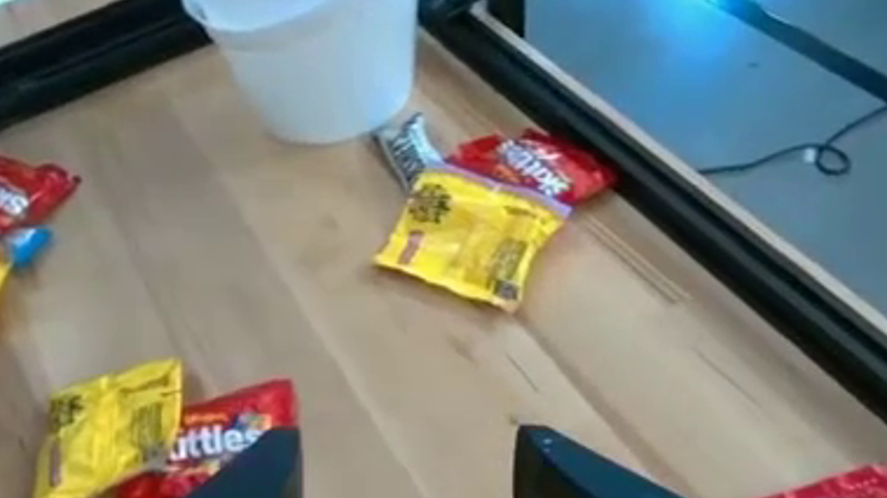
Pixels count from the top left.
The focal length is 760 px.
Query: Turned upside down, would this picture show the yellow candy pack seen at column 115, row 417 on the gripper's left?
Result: No
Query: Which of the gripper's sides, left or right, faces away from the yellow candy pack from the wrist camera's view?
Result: Right
